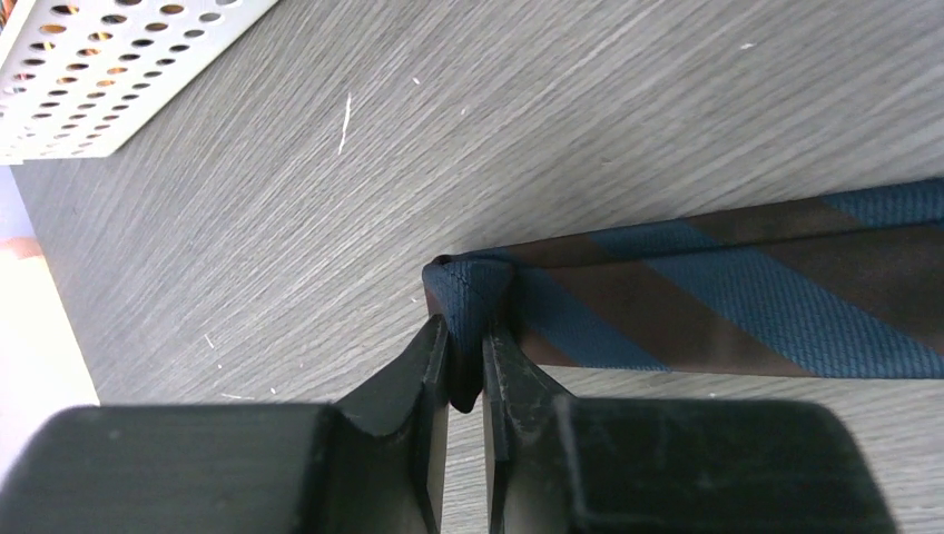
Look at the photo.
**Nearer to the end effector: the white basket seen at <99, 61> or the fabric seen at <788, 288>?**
the fabric

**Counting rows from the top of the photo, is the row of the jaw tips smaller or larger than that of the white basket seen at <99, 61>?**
larger

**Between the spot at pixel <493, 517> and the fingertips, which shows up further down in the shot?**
the spot at pixel <493, 517>

